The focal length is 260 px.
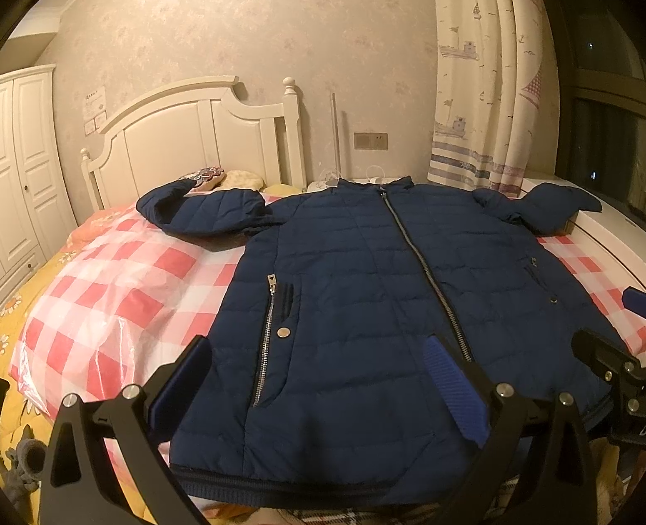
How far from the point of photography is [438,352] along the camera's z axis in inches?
3.80

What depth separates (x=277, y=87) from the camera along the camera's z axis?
105.6 centimetres

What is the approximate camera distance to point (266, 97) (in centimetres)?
108.3

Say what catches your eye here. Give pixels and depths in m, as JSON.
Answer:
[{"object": "red-checked bedspread", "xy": [123, 291], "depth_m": 0.284}, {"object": "white headboard", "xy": [203, 137], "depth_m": 1.137}]

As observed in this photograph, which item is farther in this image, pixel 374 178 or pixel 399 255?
pixel 374 178

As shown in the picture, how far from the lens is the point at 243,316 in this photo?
10.68 inches

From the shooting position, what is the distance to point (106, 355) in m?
0.209

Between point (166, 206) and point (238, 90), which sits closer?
point (166, 206)

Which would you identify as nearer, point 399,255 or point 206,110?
point 399,255

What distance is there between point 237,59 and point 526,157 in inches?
52.46

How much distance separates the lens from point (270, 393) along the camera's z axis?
18.9cm

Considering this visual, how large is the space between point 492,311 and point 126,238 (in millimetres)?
600

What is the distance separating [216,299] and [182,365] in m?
0.262

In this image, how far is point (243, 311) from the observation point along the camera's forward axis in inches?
10.95

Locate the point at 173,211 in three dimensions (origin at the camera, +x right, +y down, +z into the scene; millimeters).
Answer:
(-304, -104, 453)

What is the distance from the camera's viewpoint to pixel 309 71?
101.2 centimetres

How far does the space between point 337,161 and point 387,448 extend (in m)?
1.261

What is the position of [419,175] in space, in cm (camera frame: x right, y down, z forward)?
(52.6, -47.6, 128.4)
